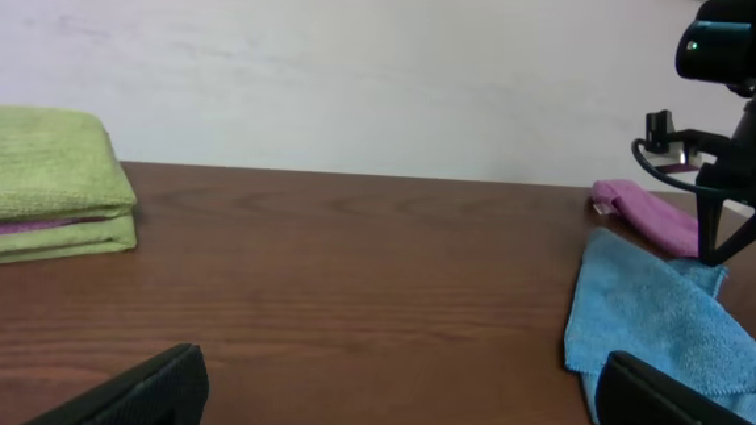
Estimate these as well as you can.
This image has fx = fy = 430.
The separation between the fingertips and the ribbed blue cloth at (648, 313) measures 0.386 metres.
